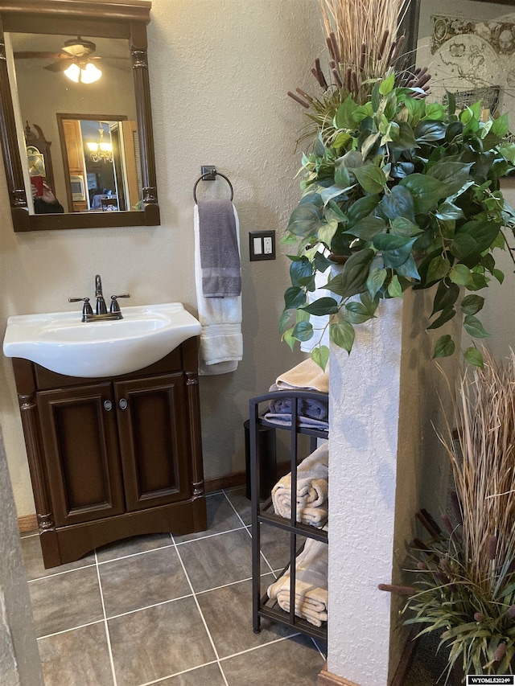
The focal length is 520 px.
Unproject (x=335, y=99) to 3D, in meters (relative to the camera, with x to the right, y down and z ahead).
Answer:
(0.26, -0.83, 1.79)

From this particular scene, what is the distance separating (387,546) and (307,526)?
27 cm

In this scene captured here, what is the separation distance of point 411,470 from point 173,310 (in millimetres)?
1179

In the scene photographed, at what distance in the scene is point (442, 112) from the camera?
1.05 meters

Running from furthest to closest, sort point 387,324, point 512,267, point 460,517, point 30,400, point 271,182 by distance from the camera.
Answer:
1. point 512,267
2. point 271,182
3. point 30,400
4. point 460,517
5. point 387,324

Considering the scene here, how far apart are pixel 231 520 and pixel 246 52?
1923 millimetres

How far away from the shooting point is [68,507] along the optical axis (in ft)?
6.37

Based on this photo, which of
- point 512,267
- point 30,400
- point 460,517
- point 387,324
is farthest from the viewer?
point 512,267

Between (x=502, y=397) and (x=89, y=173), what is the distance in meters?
1.62

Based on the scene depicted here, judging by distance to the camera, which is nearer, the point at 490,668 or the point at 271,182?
the point at 490,668

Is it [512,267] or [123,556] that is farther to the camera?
[512,267]

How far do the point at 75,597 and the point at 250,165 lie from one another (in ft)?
5.83

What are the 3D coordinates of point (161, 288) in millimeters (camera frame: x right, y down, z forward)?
(-398, -227, 2170)

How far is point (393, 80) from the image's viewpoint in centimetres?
99

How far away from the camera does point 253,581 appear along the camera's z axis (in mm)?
1570

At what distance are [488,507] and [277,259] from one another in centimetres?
146

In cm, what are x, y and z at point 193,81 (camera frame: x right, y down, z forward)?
(-25, -102, 204)

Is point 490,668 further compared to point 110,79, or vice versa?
point 110,79

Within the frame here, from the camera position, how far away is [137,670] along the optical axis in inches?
59.6

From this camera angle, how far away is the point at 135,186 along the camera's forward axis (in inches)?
80.7

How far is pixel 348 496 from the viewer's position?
126 cm

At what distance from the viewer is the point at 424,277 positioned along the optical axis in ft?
3.46

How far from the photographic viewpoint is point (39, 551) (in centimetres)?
206
